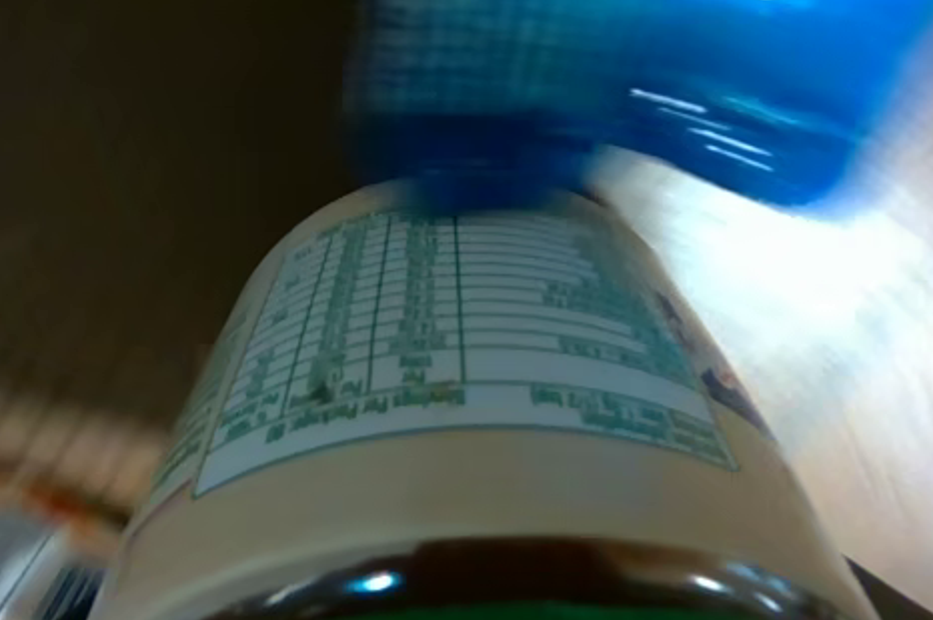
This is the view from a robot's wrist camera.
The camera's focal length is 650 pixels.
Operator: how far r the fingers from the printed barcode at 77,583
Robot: Approx. 6.4 cm
